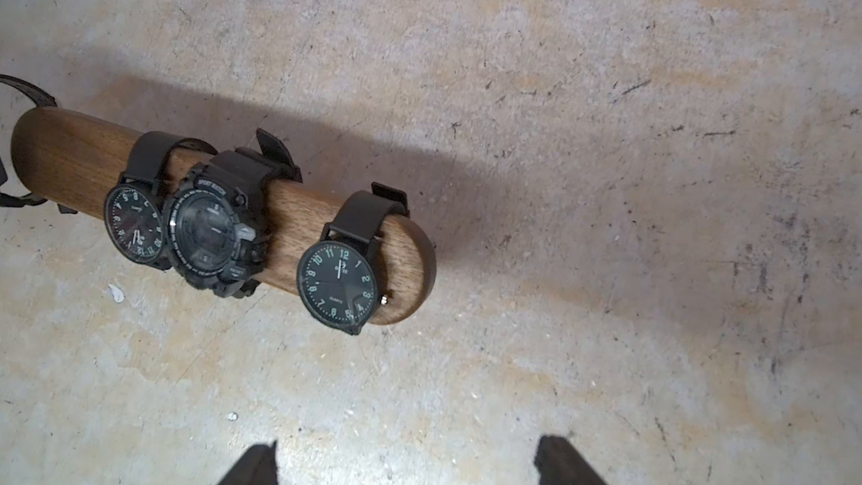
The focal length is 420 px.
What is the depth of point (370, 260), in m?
0.190
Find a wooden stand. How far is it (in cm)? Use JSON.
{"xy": [70, 150], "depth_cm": 22.7}
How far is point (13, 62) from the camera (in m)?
0.366
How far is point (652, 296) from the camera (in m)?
0.249
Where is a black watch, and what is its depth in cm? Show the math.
Pixel: (217, 223)
Endpoints: (178, 187), (270, 226)
Apparent size = √((270 - 178)² + (226 - 187)²) = 100 px
Real size ≈ 4.5 cm
Distance = focal length · real size / apparent size = 420 · 4.5 / 100 = 18.9 cm
